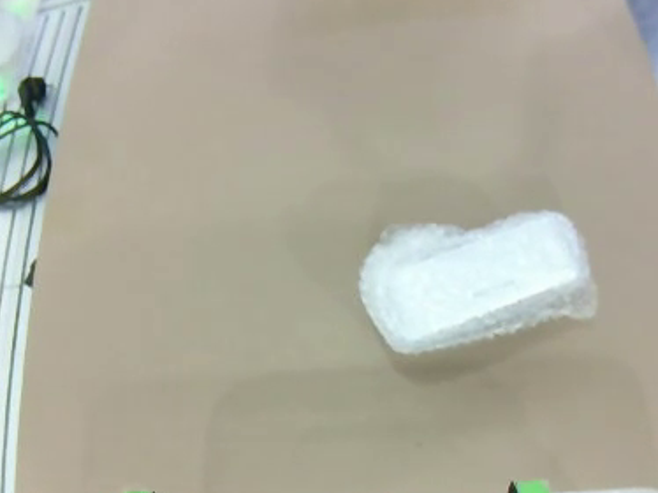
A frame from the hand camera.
[INFO] the rounded wrapped clock end-to-end length: 6 inches.
[INFO] the rounded wrapped clock width across: 3 inches.
